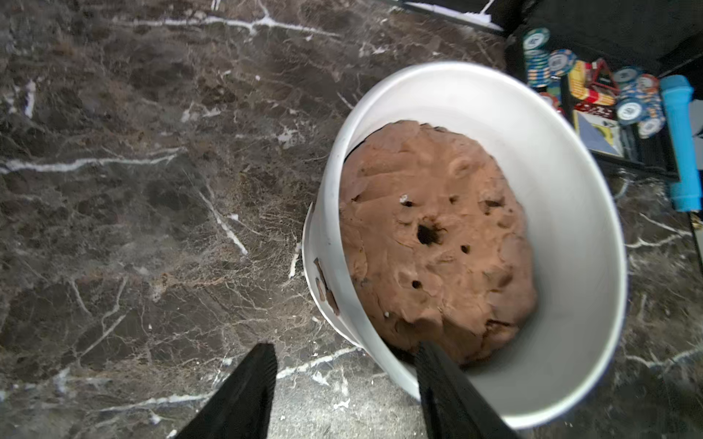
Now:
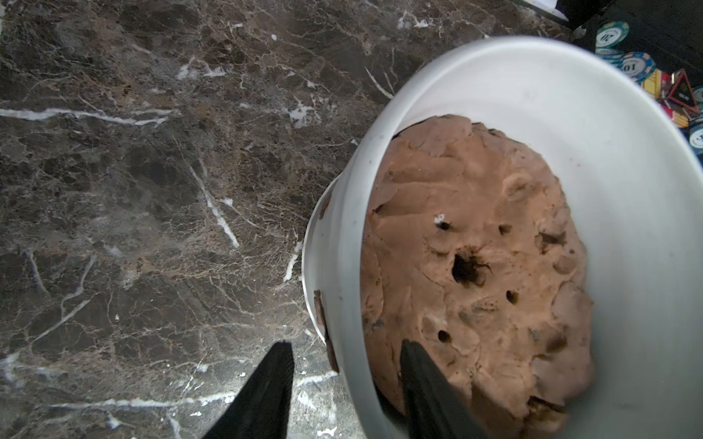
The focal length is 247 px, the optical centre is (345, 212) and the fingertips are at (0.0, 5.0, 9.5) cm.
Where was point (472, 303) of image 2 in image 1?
[435, 257]
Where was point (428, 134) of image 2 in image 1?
[386, 137]
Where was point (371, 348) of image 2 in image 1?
[361, 298]
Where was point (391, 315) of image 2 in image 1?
[374, 273]
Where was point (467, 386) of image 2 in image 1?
[438, 317]
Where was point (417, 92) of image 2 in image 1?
[364, 108]
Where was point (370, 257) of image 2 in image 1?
[354, 234]
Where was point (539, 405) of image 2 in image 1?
[494, 324]
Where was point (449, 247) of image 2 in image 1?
[412, 218]
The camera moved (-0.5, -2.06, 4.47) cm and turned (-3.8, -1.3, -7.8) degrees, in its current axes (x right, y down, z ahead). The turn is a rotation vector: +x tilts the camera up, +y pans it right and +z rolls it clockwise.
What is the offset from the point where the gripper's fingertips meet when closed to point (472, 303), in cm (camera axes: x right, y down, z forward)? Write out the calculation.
Match in image 1: (435, 257)
Lens distortion: small
Corrected for the turn = (435, 257) rotated by (3.8, 1.3, 7.8) degrees = (434, 253)
Shift in y = 253 - 303 = -50 px
Pixels from centre = 253 - 212 = 41 px
Depth = (focal length × move down - pixels from centre × move ahead) / shift = (247 × (-2.06) - 41 × 4.47) / (-50) = (-508.82 - 183.27) / (-50) = -692.09 / (-50) = 13.8 cm
Right of the camera ≈ 7.1 cm
Down from the camera ≈ 4.8 cm
From the fingertips = (right, down, depth) - fingertips = (7.1, 4.8, 13.8) - (0.0, 5.0, 9.5) = (7.1, -0.2, 4.3) cm
Between the fingers? no
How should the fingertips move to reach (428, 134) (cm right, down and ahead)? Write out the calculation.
Match in image 1: (386, 137)
Lens distortion: small
Corrected for the turn = (386, 137) rotated by (3.8, 1.3, 7.8) degrees = (404, 125)
Shift in x = 404 - 428 = -24 px
Pixels from centre = 404 - 345 = 59 px
Depth = (focal length × move right - pixels from centre × move ahead) / shift = (247 × (-0.5) - 59 × 4.47) / (-24) = (-123.5 - 263.73) / (-24) = -387.23 / (-24) = 16.1 cm
Right of the camera ≈ 5.5 cm
Down from the camera ≈ -4.8 cm
From the fingertips = (right, down, depth) - fingertips = (5.5, -4.8, 16.1) - (0.0, 5.0, 9.5) = (5.5, -9.8, 6.6) cm
Between the fingers? no
